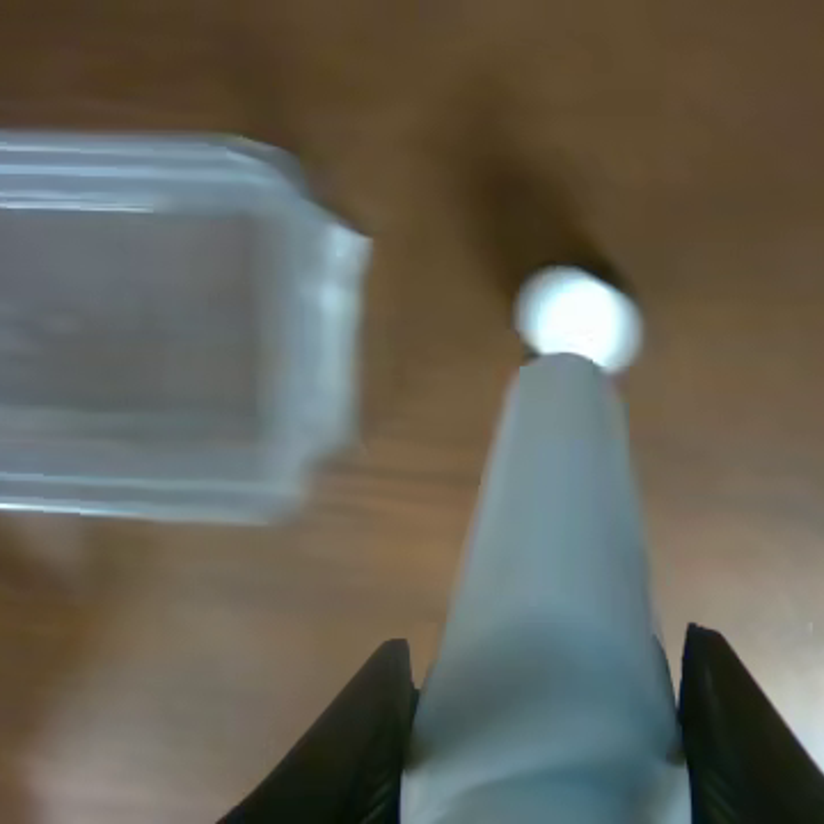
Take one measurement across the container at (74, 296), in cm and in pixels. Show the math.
Physical size ~ 18.6 cm
Edge pixels: (69, 511), (79, 136)
Apparent size = sqrt((79 - 69)**2 + (511 - 136)**2) = 375 px
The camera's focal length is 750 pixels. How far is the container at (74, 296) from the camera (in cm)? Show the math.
Depth = focal length * physical size / apparent size = 750 * 18.6 / 375 = 37.2 cm
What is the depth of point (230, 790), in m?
0.390
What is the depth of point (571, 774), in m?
0.072
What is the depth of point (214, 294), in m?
0.356
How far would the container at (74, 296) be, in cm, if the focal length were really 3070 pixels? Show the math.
Depth = focal length * physical size / apparent size = 3070 * 18.6 / 375 = 152.3 cm
